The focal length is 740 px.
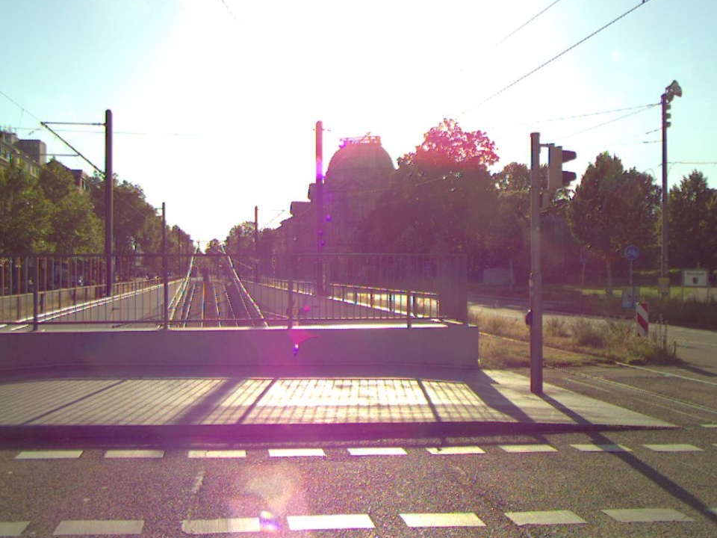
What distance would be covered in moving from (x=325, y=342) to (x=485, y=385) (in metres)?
3.27

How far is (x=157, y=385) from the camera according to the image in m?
8.59

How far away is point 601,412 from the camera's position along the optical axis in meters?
8.08

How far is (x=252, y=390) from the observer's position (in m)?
8.22

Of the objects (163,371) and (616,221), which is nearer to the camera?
(163,371)

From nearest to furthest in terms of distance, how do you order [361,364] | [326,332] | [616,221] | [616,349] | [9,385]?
[9,385] < [361,364] < [326,332] < [616,349] < [616,221]

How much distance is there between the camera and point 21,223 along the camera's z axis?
227ft

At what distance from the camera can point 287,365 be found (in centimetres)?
1063

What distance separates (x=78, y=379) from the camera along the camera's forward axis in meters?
8.64

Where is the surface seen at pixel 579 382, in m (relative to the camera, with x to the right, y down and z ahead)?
(3.05, 1.51, 10.43)

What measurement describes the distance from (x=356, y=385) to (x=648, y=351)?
24.3ft

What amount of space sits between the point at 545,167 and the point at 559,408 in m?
3.27

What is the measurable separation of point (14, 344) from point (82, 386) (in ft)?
10.9

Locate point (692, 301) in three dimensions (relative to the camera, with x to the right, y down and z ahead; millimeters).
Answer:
(12209, 1147, 27789)

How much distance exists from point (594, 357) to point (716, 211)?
7186 centimetres

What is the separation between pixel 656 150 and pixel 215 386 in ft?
137

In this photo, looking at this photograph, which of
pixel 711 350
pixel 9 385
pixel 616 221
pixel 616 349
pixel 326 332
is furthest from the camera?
pixel 616 221

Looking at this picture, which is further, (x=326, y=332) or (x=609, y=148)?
(x=609, y=148)

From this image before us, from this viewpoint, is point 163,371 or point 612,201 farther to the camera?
point 612,201

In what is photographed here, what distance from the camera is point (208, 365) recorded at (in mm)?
10335

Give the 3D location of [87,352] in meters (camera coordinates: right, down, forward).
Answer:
(-4.20, 1.23, 11.10)

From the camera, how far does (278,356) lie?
38.3 feet

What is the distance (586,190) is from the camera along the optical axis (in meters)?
40.1
